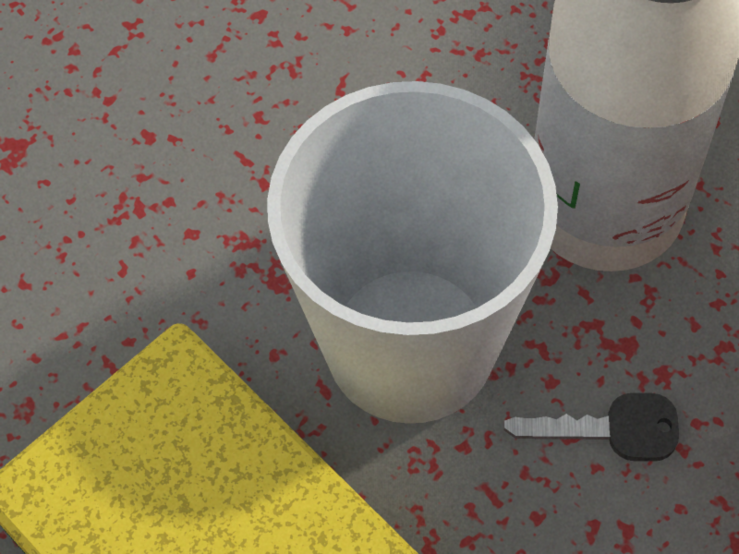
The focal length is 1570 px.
Query: Find the depth of the spot at pixel [279, 495]. A rough figure will do.
Result: Somewhere near 39 centimeters.
Query: Find the depth of the key near [619, 427]. A rough figure will do.
Result: Somewhere near 42 centimeters.
Query: Find the depth of the cup near [412, 240]. A rough figure will do.
Result: Somewhere near 43 centimeters.
Query: Find the depth of the spot at pixel [692, 241]. A rough figure will do.
Result: Somewhere near 45 centimeters.
Query: Find the depth of the spot at pixel [545, 128]. A rough figure will do.
Result: Somewhere near 40 centimeters.
Query: Find the depth of the spot at pixel [110, 365]. A rough figure will do.
Result: Somewhere near 43 centimeters.
Query: What's the distance from my viewpoint to the spot at pixel [102, 412]? A rough figure will do.
Result: 40 centimeters.
